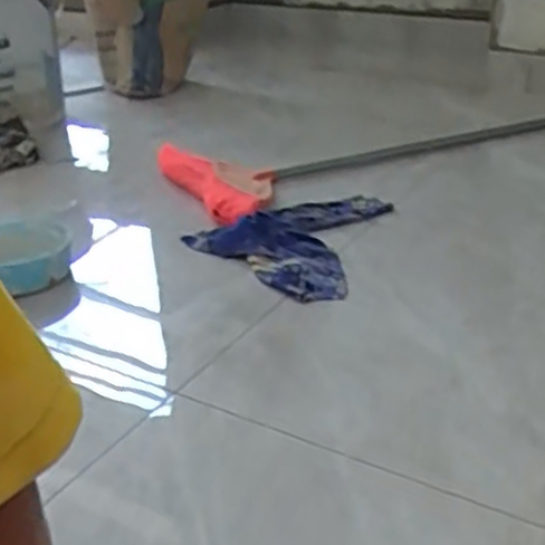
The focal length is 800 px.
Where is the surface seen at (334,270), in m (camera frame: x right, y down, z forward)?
(0.098, -0.003, 1.265)

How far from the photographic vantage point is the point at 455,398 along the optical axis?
0.982m

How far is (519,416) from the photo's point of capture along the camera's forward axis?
939 millimetres

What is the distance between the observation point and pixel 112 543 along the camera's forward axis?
76.3 centimetres

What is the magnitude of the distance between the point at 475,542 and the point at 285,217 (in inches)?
30.89

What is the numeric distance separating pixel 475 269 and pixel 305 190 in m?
0.423

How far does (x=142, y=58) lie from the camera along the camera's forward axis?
90.55 inches

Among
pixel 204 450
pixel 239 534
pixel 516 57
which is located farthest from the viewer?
pixel 516 57

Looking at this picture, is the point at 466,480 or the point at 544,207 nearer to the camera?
the point at 466,480

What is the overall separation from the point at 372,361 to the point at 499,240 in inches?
16.12

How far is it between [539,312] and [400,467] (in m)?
0.384

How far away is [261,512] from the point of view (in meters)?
0.811

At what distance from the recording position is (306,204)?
1.486 m

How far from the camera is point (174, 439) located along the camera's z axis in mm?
922

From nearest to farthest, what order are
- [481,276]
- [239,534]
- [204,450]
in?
[239,534], [204,450], [481,276]

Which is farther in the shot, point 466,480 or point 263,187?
point 263,187

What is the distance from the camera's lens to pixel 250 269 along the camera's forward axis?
1.278m

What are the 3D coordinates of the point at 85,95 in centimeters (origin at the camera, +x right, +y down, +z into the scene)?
(-54.8, -51.9, 233.8)

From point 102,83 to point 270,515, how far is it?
1901 millimetres

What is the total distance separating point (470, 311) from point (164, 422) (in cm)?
46.7

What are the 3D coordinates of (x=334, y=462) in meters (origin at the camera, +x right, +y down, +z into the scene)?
(0.067, 0.206, 0.870)

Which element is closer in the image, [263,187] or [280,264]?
[280,264]

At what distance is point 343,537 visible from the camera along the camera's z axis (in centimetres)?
77.4
